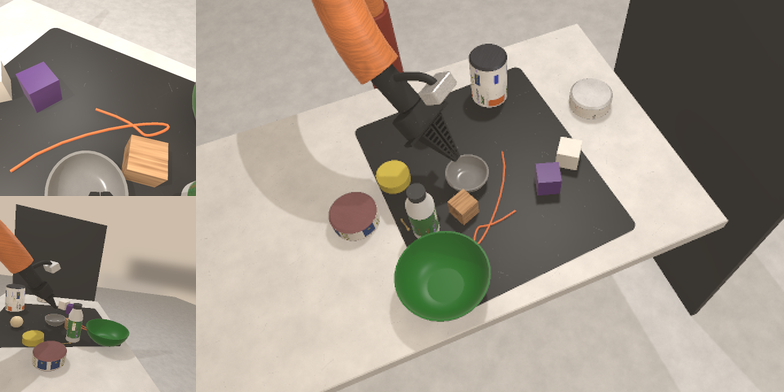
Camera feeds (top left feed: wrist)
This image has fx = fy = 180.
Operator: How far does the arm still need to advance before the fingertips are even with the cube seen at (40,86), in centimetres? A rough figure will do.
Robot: About 11 centimetres
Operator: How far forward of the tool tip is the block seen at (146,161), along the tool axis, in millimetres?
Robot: About 50 millimetres
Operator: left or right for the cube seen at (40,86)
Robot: Left
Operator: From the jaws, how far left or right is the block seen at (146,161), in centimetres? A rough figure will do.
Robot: 5 centimetres to the right
